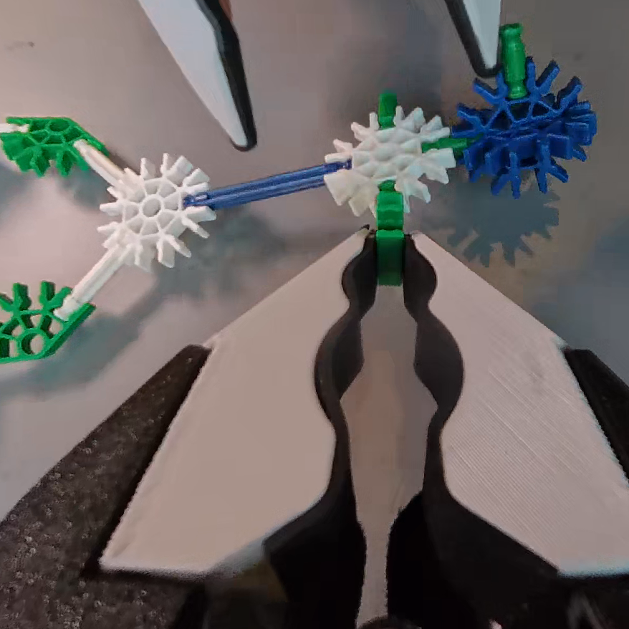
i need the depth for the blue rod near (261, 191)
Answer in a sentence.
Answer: Looking through the camera, the blue rod near (261, 191) is about 0.173 meters away.
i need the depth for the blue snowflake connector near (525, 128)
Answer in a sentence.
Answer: Looking through the camera, the blue snowflake connector near (525, 128) is about 0.144 meters away.
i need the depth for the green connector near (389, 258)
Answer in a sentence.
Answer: Looking through the camera, the green connector near (389, 258) is about 0.138 meters away.
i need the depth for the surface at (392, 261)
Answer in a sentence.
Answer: Looking through the camera, the surface at (392, 261) is about 0.139 meters away.
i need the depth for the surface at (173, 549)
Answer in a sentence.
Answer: Looking through the camera, the surface at (173, 549) is about 0.070 meters away.
